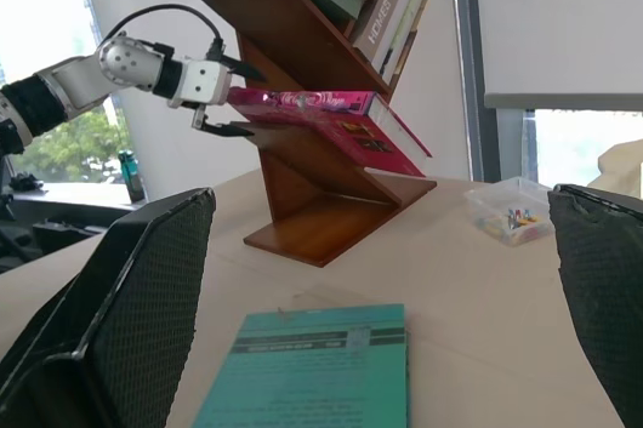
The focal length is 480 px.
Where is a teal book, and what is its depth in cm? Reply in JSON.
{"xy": [306, 377], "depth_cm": 39.7}
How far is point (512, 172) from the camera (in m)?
1.02
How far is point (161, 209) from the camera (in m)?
0.08
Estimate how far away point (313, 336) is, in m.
0.44
